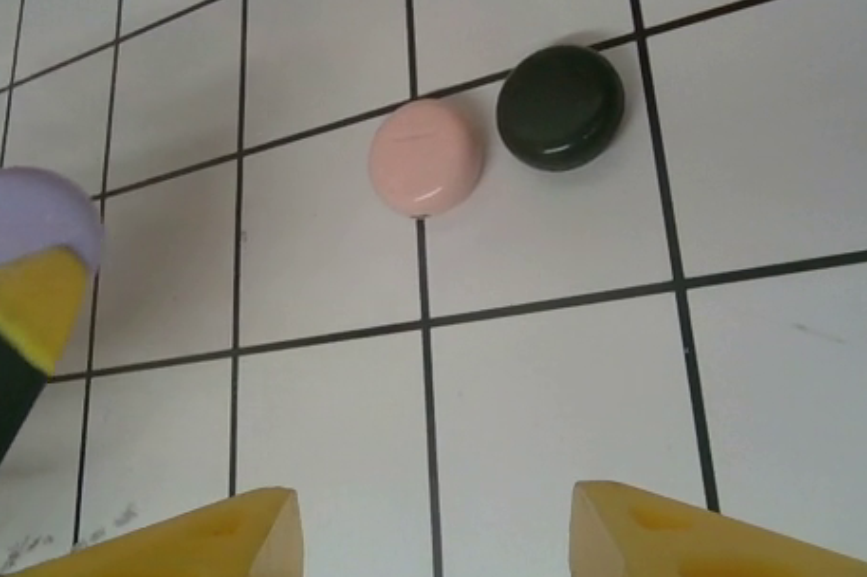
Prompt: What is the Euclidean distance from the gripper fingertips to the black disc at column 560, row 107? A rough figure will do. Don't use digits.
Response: Twenty-one centimetres.

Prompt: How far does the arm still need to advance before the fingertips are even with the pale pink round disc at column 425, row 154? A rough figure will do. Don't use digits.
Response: Twenty-two centimetres.

